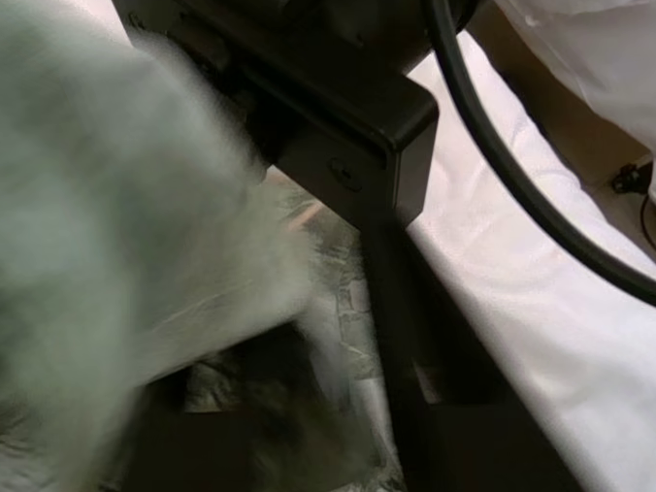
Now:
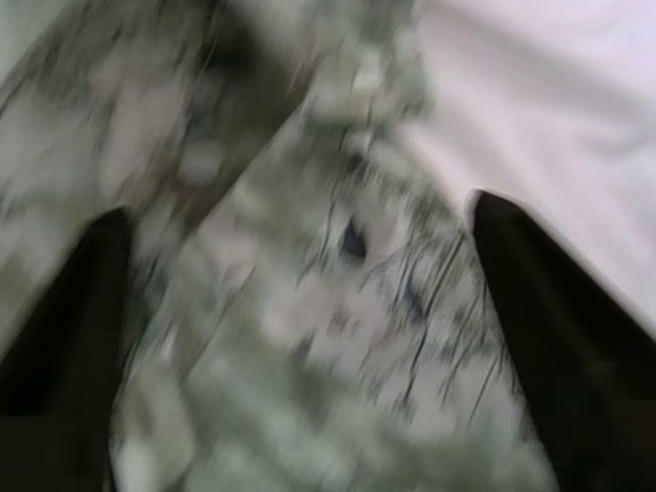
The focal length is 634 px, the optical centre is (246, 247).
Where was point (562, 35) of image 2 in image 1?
[505, 285]
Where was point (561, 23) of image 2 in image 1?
[504, 273]
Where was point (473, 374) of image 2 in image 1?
out of view
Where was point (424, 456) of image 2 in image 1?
out of view
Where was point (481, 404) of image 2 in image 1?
out of view
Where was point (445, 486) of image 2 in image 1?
out of view
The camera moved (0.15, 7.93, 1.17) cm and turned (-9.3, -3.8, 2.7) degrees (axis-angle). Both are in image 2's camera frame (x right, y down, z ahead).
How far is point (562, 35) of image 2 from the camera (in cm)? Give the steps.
Same point in image 1: (505, 285)
Lens distortion: small
Without the rotation = (505, 285) rotated by (9.3, 3.8, -2.7) degrees = (556, 168)
Shift in y = 168 − 35 = 133 px
Pixels from centre = 168 − 247 = -79 px
Depth = (focal length × move down − pixels from centre × move ahead) / shift = (634 × 7.93 − (-79) × 1.17) / 133 = (5027.62 − (-92.43)) / 133 = 5120.05 / 133 = 38.5 cm
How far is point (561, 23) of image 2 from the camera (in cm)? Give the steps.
Same point in image 1: (504, 273)
Lens distortion: small
Without the rotation = (504, 273) rotated by (9.3, 3.8, -2.7) degrees = (555, 155)
Shift in y = 155 − 23 = 132 px
Pixels from centre = 155 − 247 = -92 px
Depth = (focal length × move down − pixels from centre × move ahead) / shift = (634 × 7.93 − (-92) × 1.17) / 132 = (5027.62 − (-107.64)) / 132 = 5135.26 / 132 = 38.9 cm
